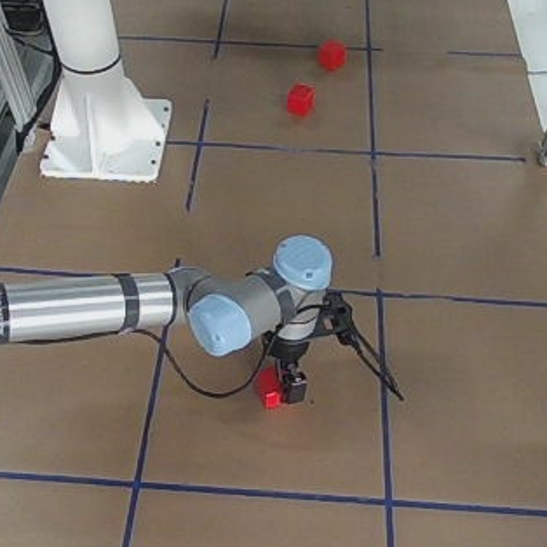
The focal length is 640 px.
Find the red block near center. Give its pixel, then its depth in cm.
(300, 98), 151.8 cm
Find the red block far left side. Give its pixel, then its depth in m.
(331, 53), 1.621 m
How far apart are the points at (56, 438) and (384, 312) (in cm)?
62.6
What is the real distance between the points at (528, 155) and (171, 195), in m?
0.808
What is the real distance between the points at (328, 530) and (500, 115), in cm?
108.6
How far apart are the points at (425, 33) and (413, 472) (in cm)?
124.2
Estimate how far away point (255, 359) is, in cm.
114.9
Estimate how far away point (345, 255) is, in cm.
129.7
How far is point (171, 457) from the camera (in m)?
1.050
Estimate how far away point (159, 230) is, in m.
1.328
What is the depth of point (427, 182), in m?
1.414
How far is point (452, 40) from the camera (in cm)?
171.8
